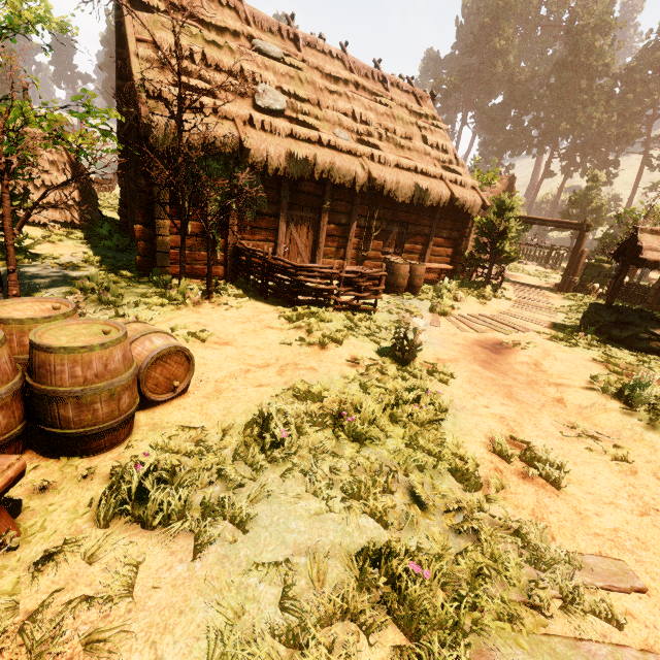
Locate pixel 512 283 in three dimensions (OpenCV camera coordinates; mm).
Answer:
(10075, -2597, 18266)

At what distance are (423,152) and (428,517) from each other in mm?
13198

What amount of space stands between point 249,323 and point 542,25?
278 feet

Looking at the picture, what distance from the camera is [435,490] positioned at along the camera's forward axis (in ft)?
9.91

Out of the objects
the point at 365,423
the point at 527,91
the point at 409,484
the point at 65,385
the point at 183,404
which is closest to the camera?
the point at 65,385

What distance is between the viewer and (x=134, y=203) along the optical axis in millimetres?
11453

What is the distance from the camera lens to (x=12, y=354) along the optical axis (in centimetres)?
279

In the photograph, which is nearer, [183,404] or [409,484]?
[409,484]

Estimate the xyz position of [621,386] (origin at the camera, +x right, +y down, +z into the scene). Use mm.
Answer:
(5011, 967, 5676)

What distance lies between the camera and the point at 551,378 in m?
5.89

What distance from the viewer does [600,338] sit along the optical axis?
824 cm

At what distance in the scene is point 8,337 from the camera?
2.75 meters

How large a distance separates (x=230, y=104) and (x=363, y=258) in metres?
5.95

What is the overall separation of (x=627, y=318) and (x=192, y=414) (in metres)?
9.98

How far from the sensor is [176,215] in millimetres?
8070

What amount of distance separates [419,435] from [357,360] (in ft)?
6.59

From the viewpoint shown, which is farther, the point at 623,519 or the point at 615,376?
the point at 615,376

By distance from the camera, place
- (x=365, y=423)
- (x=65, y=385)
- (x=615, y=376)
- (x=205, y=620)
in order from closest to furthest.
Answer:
(x=205, y=620), (x=65, y=385), (x=365, y=423), (x=615, y=376)

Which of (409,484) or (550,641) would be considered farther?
(409,484)

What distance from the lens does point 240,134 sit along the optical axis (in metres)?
7.79

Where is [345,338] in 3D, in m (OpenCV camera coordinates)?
(0.27, 0.15, 5.67)

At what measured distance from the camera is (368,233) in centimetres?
1145

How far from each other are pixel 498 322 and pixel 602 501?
684 centimetres
